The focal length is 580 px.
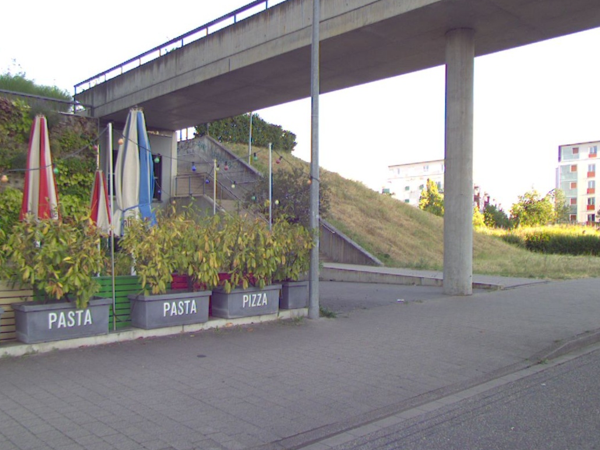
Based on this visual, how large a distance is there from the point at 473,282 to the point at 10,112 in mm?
15434

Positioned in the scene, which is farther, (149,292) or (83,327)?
(149,292)

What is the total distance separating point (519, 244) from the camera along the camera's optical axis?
113 feet

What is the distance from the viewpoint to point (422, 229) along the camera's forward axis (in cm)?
2705

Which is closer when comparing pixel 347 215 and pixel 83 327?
pixel 83 327

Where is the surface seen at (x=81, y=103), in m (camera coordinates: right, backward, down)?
(-8.26, -21.35, -4.40)

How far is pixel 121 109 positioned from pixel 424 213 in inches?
682

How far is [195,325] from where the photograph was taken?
7708 mm

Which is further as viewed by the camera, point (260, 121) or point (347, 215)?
point (260, 121)

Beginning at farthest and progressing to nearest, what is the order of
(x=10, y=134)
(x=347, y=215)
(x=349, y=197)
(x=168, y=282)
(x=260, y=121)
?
(x=260, y=121), (x=349, y=197), (x=347, y=215), (x=10, y=134), (x=168, y=282)

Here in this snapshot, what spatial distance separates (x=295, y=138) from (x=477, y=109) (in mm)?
19812

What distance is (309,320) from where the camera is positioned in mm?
8615

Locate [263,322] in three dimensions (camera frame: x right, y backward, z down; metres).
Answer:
(-0.53, -8.27, 1.34)

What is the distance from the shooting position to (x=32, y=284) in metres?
6.56

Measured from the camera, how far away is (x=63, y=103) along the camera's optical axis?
2298 centimetres

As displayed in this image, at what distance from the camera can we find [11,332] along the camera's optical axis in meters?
6.44

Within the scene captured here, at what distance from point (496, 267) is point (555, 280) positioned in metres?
4.50

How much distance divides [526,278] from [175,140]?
62.5ft

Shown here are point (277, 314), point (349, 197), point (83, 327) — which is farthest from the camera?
point (349, 197)

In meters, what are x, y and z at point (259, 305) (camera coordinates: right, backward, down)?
(-0.60, -8.41, 1.13)

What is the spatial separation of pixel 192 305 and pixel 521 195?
7234 centimetres

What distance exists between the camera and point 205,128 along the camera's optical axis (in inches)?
1089

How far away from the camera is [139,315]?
730 centimetres
